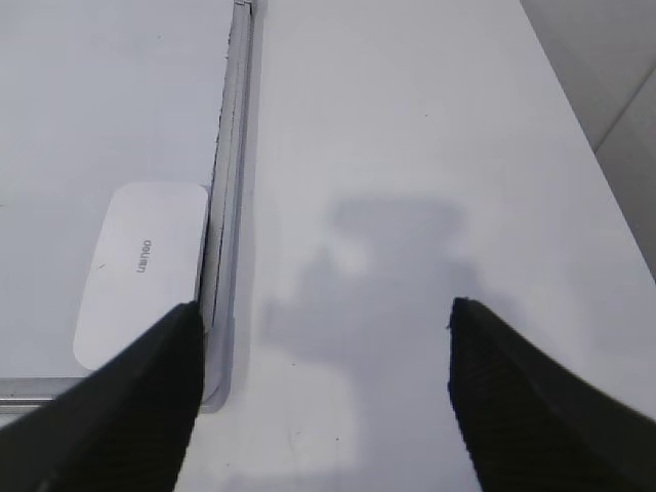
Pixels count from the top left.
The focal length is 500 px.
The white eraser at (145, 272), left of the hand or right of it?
Easy: left.
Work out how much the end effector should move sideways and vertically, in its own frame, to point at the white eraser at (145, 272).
Shift 102 millimeters left and 72 millimeters down.
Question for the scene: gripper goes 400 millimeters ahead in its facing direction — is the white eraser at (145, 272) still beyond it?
No.
